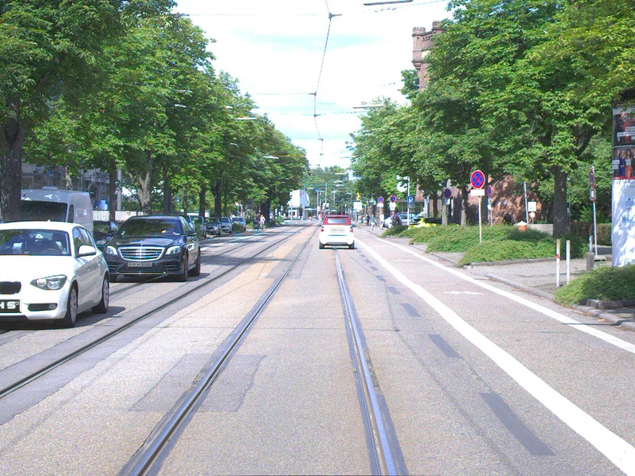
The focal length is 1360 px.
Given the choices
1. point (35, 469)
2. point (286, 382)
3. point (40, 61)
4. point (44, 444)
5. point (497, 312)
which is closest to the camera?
point (35, 469)

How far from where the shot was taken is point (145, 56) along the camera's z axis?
57.6 metres

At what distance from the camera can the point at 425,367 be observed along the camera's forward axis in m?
13.6

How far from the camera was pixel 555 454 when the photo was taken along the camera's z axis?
28.5 ft

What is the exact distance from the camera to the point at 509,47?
4346 centimetres

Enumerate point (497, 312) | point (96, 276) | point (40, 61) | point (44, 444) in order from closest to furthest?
point (44, 444), point (96, 276), point (497, 312), point (40, 61)

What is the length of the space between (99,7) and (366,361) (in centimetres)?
2258

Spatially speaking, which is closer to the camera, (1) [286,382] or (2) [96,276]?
(1) [286,382]

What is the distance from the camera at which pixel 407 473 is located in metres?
8.12

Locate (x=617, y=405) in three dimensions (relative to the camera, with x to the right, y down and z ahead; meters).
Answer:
(2.46, 1.37, 11.18)

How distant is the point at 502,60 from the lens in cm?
4405

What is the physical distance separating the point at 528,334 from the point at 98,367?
6.76 m

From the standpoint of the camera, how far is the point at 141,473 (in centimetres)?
801

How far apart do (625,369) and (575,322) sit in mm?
6578

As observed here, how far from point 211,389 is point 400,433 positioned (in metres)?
2.72

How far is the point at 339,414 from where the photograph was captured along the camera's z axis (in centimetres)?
1037

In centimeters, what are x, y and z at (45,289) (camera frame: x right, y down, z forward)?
(-354, 67, 1765)

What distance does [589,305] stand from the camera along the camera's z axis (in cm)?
2355

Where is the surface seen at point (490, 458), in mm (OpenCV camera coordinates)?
(1084, 1370, 8514)

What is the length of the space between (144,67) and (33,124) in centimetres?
1914

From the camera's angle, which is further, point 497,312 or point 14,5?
point 14,5

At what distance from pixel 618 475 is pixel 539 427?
6.05 ft

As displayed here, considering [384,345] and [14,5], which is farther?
[14,5]
